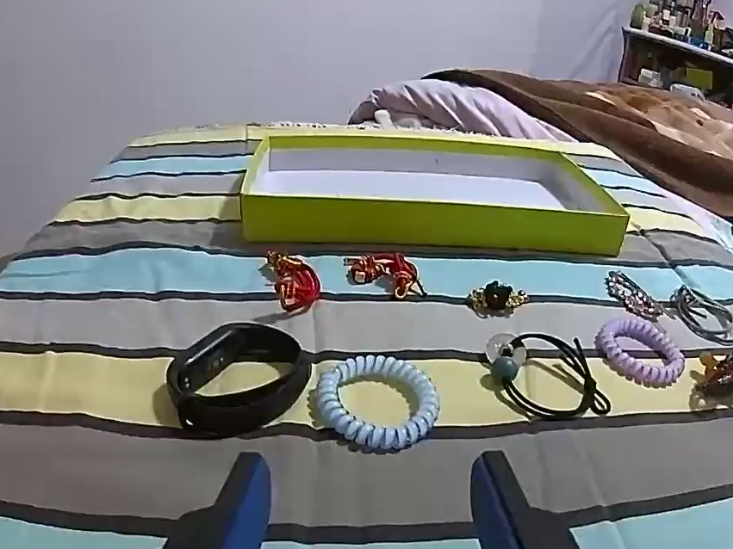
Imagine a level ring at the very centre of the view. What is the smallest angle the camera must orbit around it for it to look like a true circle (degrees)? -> 59
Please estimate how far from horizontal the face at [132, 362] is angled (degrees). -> 0
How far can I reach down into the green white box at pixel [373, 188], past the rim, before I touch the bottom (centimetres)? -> 3.1
